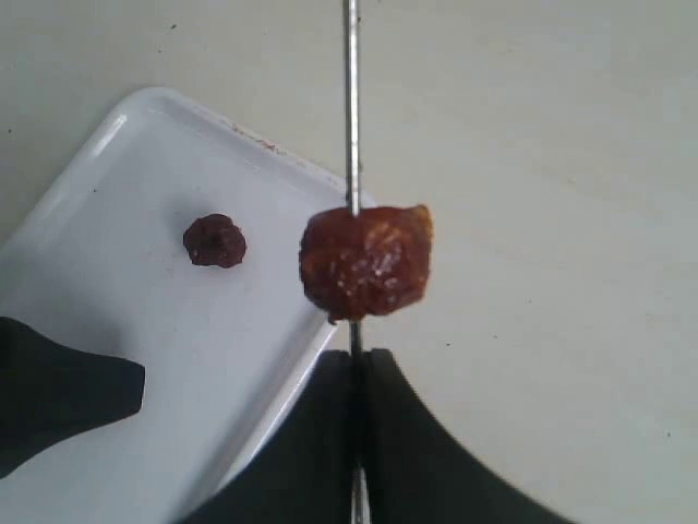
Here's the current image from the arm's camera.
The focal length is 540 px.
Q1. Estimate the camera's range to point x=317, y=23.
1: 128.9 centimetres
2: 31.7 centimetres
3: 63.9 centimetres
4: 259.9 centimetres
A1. 2

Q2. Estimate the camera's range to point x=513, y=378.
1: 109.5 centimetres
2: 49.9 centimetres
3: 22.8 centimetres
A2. 3

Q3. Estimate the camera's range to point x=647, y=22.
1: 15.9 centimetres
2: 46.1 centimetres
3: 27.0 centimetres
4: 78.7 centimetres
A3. 3

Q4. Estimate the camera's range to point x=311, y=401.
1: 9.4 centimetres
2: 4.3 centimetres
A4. 1

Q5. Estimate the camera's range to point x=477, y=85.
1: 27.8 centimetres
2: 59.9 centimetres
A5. 1

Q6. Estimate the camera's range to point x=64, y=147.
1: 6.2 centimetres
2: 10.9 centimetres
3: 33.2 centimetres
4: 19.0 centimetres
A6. 3

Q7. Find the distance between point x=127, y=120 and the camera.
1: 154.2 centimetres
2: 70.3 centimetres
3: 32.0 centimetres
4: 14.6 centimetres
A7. 3

